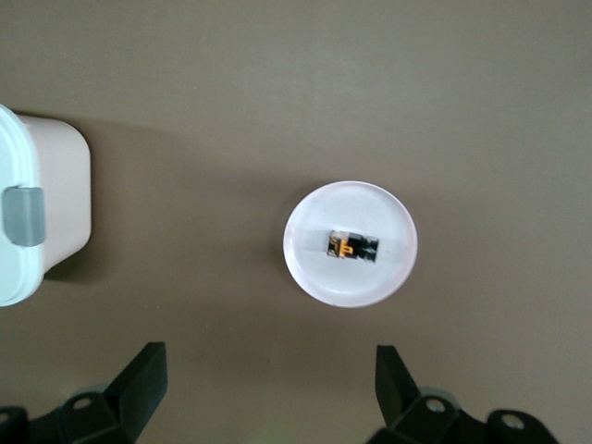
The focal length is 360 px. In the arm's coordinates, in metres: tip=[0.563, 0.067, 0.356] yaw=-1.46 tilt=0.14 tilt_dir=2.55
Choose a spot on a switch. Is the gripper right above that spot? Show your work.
Switch: at (351, 248)
Where the gripper would land: (310, 210)
Gap right in the picture ≈ 0.056 m
Gap up in the picture ≈ -0.045 m
Picture right, in the arm's axes = (cos(yaw), sin(yaw)) = (cos(-1.46), sin(-1.46)) = (0.111, -0.994)
Picture up, in the arm's axes = (-sin(yaw), cos(yaw)) = (0.994, 0.111)
Move = gap right × picture right + gap up × picture up = 0.056 × (0.111, -0.994) + (-0.045) × (0.994, 0.111) = (-0.039, -0.061) m
Target = tip + move = (0.563, 0.067) + (-0.039, -0.061) = (0.524, 0.006) m
Distance to move = √((-0.039)² + (-0.061)²) = 0.072 m
Lined up (within 0.02 m)? 0.072 ≥ 0.02, so no
